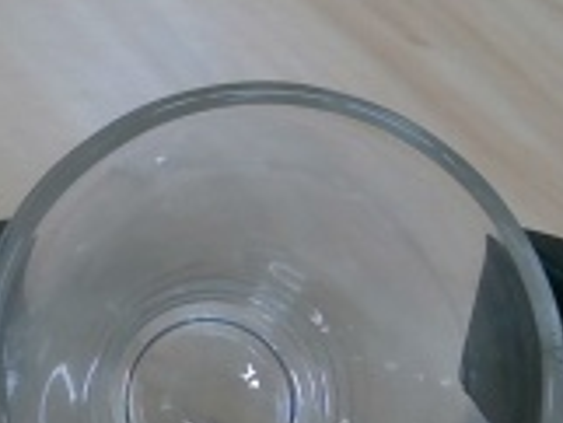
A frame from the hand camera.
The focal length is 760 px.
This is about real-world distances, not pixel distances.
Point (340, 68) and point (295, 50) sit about 0.7 inches from each other.
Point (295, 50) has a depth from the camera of 11.0 inches.
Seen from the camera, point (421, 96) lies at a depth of 11.3 inches.
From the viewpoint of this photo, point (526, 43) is 12.0 inches away.
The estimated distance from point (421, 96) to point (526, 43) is 2.0 inches.
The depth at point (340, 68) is 11.1 inches.
